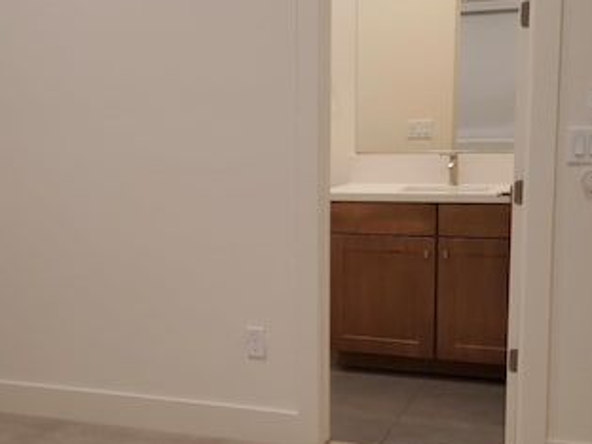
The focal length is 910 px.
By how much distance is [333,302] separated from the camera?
170 inches

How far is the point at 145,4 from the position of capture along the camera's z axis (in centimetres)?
329

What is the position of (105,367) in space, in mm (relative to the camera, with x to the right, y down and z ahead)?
(-745, 567, 3480)

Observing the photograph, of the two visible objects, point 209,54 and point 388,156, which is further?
point 388,156

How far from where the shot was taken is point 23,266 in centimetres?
356

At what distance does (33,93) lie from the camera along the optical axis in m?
3.46

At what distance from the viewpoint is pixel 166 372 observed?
340cm

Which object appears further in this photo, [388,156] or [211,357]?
[388,156]

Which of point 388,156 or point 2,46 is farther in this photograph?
point 388,156

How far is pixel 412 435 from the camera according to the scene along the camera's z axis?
11.3 feet

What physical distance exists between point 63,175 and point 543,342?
6.09 feet

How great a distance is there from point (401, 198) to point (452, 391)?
2.93 ft

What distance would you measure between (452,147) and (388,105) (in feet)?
1.28

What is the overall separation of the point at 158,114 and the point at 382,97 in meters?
1.66

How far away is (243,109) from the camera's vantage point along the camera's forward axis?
3203 mm

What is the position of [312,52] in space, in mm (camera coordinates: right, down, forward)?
(52, -573, 3095)

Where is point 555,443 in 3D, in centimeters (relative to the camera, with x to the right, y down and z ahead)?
(83, 71, 295)

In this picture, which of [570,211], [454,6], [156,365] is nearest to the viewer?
[570,211]

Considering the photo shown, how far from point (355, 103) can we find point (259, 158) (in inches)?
63.7

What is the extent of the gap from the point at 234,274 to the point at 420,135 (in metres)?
1.71

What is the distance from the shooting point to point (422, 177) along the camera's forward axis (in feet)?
15.3

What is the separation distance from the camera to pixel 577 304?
2883 mm

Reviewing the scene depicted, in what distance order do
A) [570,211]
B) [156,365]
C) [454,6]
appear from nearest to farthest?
1. [570,211]
2. [156,365]
3. [454,6]
